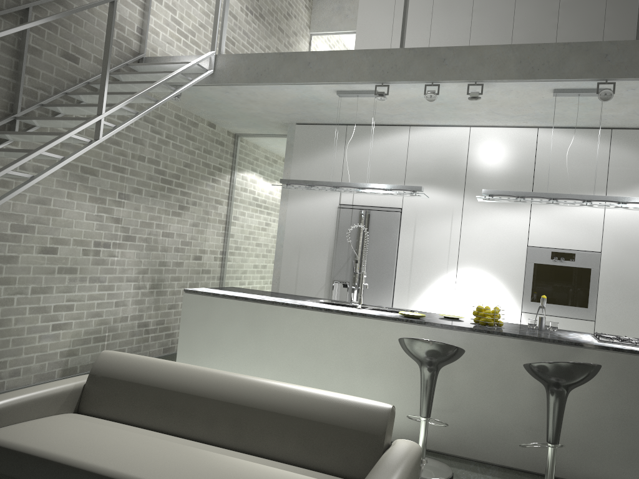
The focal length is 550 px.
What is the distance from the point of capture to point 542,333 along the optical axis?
4233 mm

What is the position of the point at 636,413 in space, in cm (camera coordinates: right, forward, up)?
(215, 376, -118)

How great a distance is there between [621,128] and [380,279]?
295 cm

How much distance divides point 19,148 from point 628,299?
5.77 metres

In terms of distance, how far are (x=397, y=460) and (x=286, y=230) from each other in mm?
4548

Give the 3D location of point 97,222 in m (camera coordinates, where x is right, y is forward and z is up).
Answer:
(-2.20, 5.47, 0.17)

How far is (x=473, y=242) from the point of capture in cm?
603

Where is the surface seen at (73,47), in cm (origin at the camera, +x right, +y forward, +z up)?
(-222, 501, 174)

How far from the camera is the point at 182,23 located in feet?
21.3

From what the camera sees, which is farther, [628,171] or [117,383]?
[628,171]

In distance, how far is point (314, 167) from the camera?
672 centimetres

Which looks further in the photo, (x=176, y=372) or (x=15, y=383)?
(x=15, y=383)

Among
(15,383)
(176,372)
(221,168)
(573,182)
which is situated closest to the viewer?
(176,372)

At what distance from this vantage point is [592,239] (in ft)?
18.5

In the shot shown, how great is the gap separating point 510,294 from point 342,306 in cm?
211

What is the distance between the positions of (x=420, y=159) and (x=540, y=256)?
1.66m

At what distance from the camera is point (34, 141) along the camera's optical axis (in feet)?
14.3

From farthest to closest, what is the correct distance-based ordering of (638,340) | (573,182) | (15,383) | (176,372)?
1. (573,182)
2. (15,383)
3. (638,340)
4. (176,372)

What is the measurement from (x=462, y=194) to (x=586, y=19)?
374 cm

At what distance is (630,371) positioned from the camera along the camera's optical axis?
3.79m

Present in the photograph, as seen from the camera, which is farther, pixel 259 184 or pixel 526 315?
pixel 259 184

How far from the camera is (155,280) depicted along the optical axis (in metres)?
6.43

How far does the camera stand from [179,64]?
5365 millimetres
